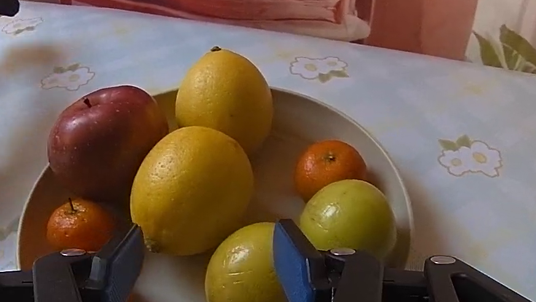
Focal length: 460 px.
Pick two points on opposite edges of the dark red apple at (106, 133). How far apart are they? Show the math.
Actual size ≈ 6.5 cm
Edges: (69, 191), (137, 87)
Size in pixels = sqrt((137 - 69)^2 + (191 - 87)^2) = 124 px
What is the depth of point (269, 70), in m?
0.350
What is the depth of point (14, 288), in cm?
8.5
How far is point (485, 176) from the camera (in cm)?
24.5
